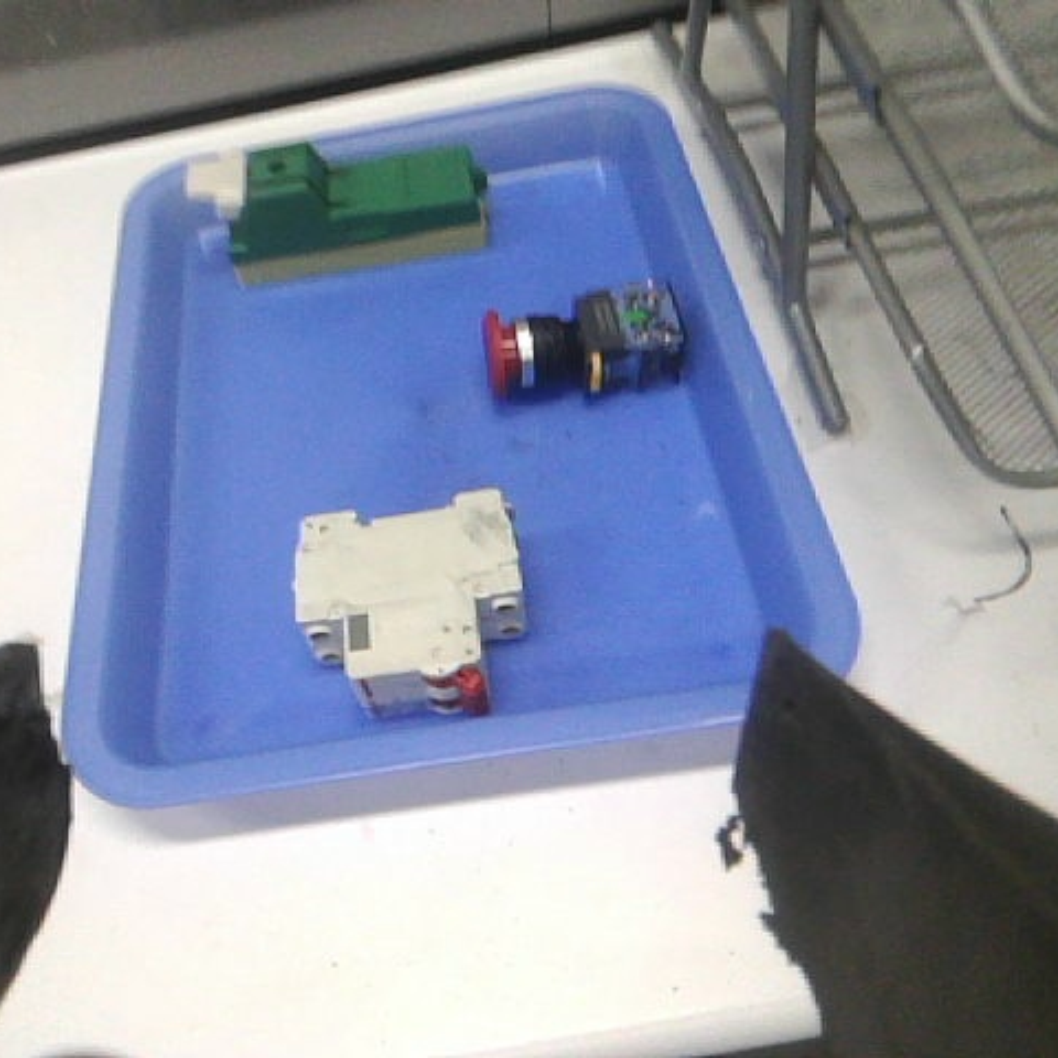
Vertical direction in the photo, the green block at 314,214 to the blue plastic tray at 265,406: down.
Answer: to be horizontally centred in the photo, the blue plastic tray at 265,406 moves right.
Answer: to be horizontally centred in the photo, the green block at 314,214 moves right.
